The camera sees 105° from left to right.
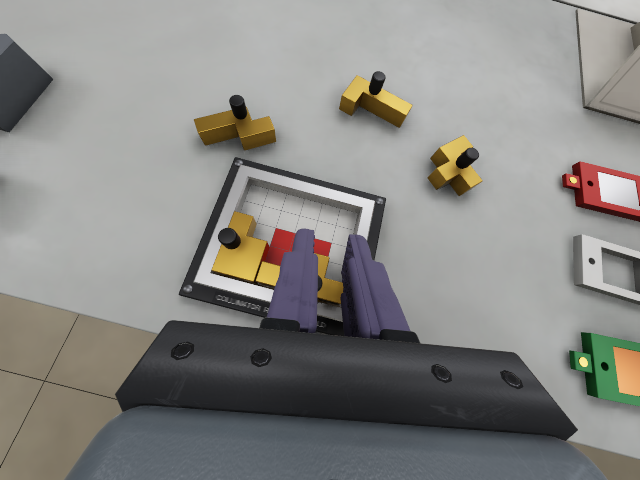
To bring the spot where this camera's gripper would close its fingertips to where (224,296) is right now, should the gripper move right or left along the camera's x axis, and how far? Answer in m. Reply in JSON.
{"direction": "left", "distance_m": 0.086}

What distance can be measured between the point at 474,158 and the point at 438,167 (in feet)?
0.10

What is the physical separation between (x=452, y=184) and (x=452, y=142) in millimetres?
44

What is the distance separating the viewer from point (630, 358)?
227 mm

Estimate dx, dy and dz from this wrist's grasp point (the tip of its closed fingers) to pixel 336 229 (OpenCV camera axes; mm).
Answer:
(11, -17, 82)

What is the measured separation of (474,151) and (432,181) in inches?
1.77

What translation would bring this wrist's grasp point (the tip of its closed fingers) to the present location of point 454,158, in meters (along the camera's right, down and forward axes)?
(0.134, -0.092, 0.103)

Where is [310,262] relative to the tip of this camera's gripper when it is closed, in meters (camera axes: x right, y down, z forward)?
(-0.010, 0.003, -0.039)

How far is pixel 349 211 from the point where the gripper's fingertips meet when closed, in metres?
0.10

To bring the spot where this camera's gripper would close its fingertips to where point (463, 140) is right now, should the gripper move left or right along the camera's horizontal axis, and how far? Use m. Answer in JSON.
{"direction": "right", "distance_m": 0.148}

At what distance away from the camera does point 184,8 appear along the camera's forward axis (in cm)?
30.6

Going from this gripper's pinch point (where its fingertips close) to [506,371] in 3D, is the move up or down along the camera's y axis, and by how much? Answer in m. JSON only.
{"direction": "down", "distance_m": 0.026}

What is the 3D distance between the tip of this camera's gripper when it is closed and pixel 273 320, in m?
0.08

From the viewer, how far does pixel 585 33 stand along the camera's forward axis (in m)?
0.36

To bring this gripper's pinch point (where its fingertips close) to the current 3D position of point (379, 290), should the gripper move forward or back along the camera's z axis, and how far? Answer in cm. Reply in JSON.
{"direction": "back", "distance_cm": 5.3}

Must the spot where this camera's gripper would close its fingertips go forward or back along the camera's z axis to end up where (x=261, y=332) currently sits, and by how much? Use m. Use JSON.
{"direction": "back", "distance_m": 0.090}

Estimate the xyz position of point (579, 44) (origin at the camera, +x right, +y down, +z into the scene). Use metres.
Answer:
(0.368, -0.277, 0.350)

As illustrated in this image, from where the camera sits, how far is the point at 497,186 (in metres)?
0.28

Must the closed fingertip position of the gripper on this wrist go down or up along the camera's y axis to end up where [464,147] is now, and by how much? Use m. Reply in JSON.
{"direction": "up", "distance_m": 0.105}

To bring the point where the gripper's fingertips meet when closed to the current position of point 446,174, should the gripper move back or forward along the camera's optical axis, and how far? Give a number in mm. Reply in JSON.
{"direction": "forward", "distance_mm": 96}
